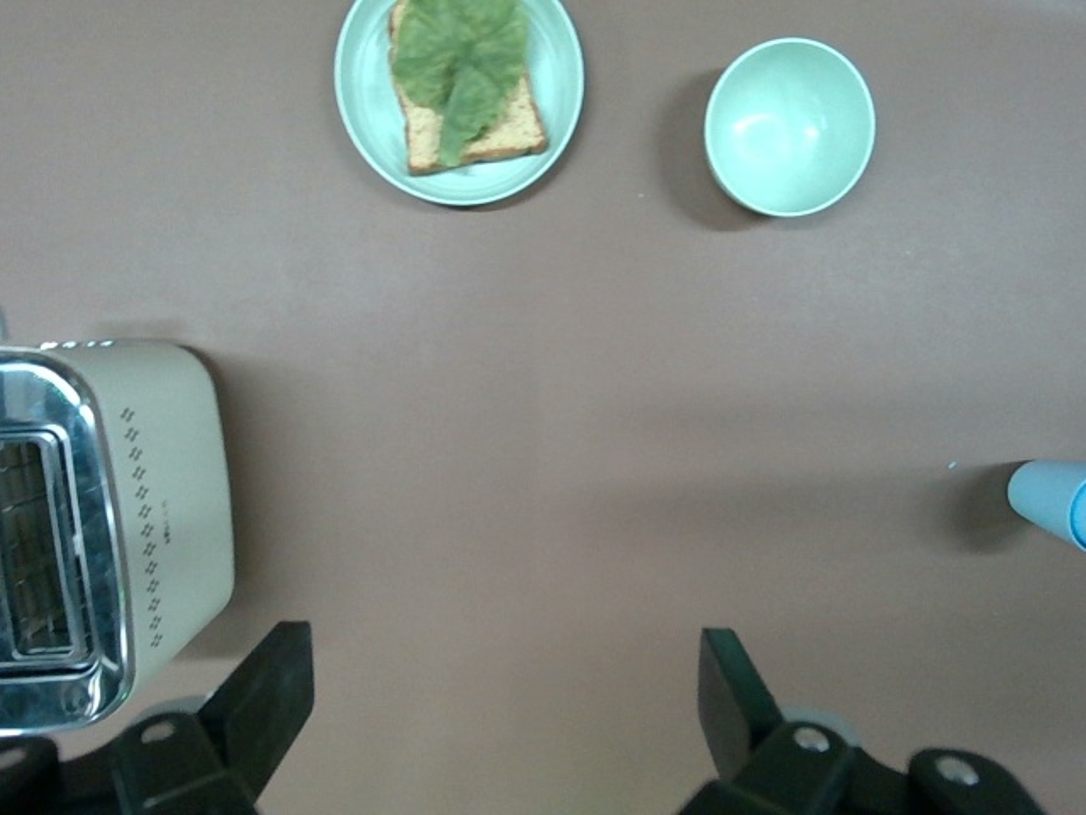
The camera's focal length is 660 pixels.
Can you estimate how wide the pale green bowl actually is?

Roughly 13.3 centimeters.

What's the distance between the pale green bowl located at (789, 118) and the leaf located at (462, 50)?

Roughly 27.7 centimeters.

